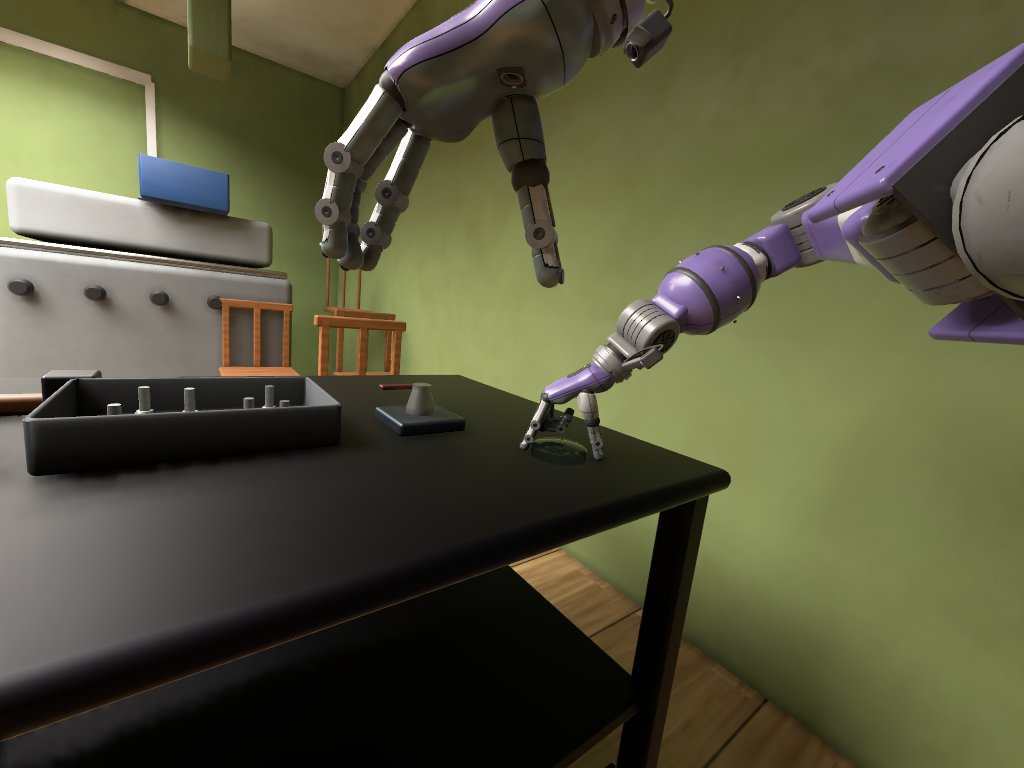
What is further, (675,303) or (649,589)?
(649,589)

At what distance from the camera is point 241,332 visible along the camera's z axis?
275.0cm

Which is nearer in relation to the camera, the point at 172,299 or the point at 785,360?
the point at 785,360

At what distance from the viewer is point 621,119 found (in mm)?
1537

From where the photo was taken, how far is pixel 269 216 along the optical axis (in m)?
4.03

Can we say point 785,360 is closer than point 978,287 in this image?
No

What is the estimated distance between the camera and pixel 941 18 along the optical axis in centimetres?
88.3

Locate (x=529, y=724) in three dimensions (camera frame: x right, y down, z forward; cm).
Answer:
(2.7, 53.4, 66.0)

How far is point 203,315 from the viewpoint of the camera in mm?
2614

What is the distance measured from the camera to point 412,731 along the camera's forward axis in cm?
63.0

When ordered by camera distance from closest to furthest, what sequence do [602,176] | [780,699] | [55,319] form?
1. [780,699]
2. [602,176]
3. [55,319]

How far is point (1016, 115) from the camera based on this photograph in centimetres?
27.8

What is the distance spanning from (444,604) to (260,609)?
2.302 ft

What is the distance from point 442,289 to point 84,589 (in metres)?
2.49

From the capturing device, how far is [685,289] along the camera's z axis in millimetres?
589

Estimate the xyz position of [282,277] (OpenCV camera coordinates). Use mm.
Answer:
(-1561, -724, 2864)

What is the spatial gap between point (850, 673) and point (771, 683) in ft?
0.71

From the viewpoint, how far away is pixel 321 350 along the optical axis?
1880mm

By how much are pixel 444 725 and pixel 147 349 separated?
285.1cm

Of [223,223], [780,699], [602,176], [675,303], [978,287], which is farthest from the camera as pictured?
[223,223]

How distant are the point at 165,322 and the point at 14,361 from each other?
25.91 inches

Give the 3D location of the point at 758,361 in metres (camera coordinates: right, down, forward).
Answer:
(0.692, -0.063, 1.182)

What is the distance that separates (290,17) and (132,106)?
57.67 inches
